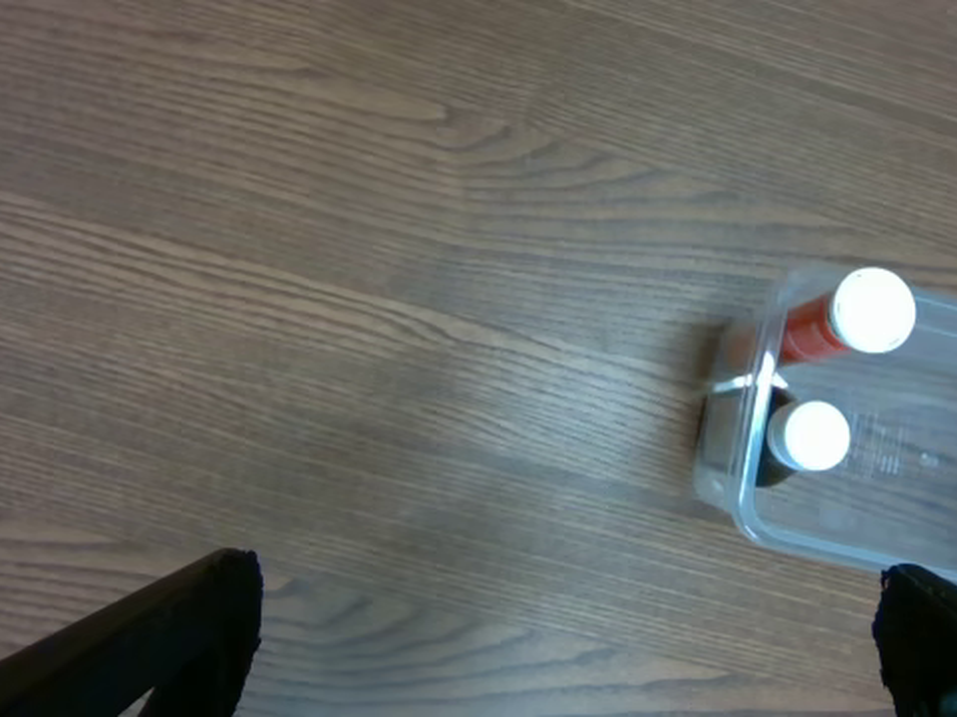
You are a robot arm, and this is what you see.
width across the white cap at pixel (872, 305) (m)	0.03
